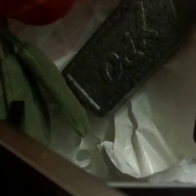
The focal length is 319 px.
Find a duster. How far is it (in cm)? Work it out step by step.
Location: (140, 36)
Edges: (115, 8), (170, 59)
Size in pixels = √((170 − 115)² + (59 − 8)²) = 75 px
Actual size ≈ 5.4 cm
Depth = focal length × actual size / size in pixels = 319 × 5.4 / 75 = 23.0 cm
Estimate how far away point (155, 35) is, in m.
0.223
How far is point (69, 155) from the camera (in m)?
0.279
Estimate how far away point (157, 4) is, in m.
0.221
